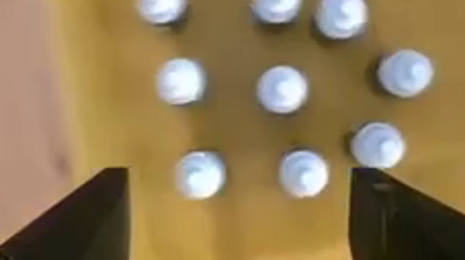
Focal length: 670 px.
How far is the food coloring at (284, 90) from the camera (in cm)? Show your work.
True size ≈ 1.9 cm
Endpoints: (257, 90), (308, 90)
Apparent size = 308 − 257 = 51 px
Depth = focal length × true size / apparent size = 670 × 1.9 / 51 = 25.0 cm
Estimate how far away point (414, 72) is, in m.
0.25
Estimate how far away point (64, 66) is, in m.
0.29
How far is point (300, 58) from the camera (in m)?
0.29
